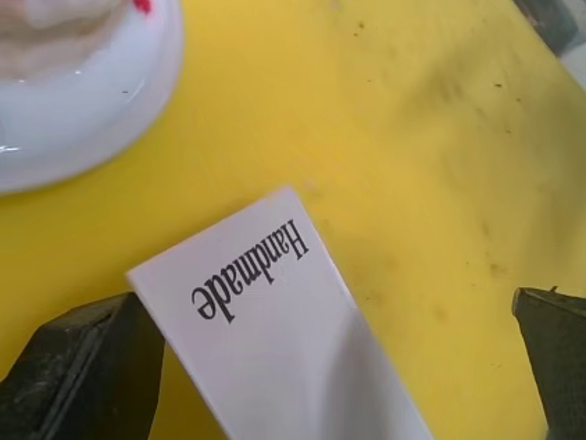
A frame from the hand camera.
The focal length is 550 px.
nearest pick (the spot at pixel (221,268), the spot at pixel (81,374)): The spot at pixel (81,374).
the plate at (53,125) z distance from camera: 11 centimeters.
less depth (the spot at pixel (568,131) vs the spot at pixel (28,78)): The spot at pixel (28,78).
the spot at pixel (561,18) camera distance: 35 centimeters.
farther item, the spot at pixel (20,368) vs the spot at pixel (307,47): The spot at pixel (307,47).
